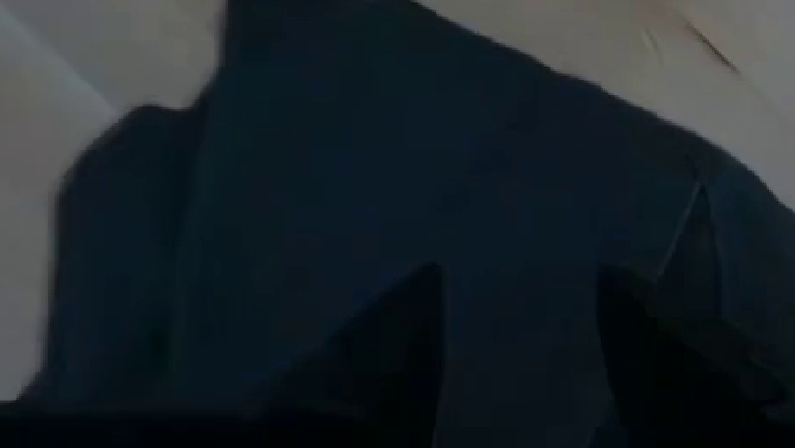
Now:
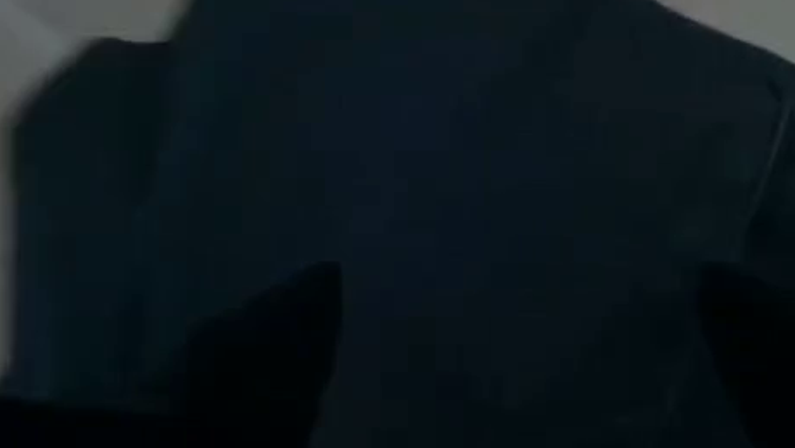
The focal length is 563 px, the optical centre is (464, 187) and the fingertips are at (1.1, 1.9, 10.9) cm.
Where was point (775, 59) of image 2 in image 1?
[693, 137]
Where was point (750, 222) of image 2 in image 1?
[663, 273]
